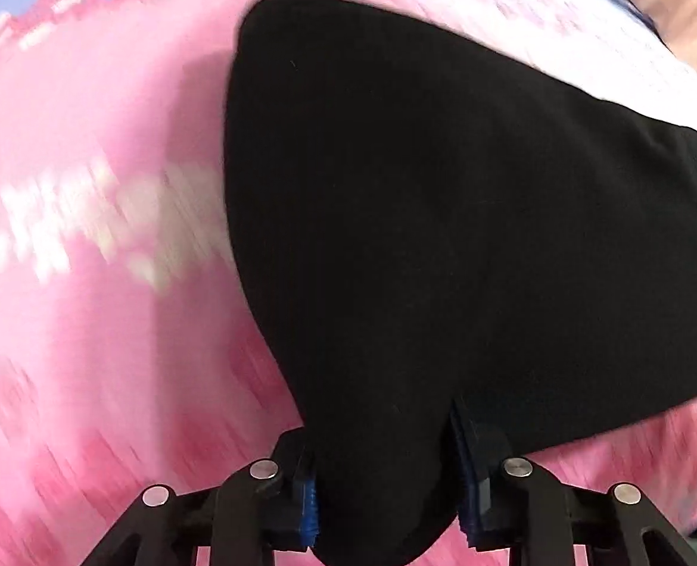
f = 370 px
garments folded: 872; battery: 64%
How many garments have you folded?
I have folded 872 garments.
Camera distance of the point at (511, 382)? Answer in a sentence.
The point at (511, 382) appears at a camera distance of 128 millimetres.
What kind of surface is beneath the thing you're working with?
It is a pink and white patterned fabric.
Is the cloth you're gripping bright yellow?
No, it's black.
Say the depth of the point seen at (482, 218). Answer in a sentence.
Along the camera's viewing axis, the point seen at (482, 218) is 135 millimetres out.
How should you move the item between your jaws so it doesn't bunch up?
Keep a firm grip and lift it slowly.
The point seen at (482, 218) is how far from the point at (660, 438)? Answer in a sentence.
Between the point at (660, 438) and the point seen at (482, 218), the distance is 206 millimetres.
distance from camera to the point at (117, 309)? Answer in a sentence.
The camera sees the point at (117, 309) at a depth of 140 millimetres.
